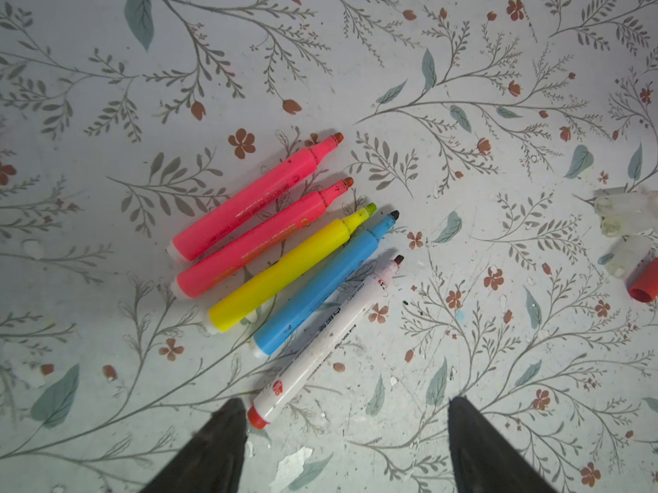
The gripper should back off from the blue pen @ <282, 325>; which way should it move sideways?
Right
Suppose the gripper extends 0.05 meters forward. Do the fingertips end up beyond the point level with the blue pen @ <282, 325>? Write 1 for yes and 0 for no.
0
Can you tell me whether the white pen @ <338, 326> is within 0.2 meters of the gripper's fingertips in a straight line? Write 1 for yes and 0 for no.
1
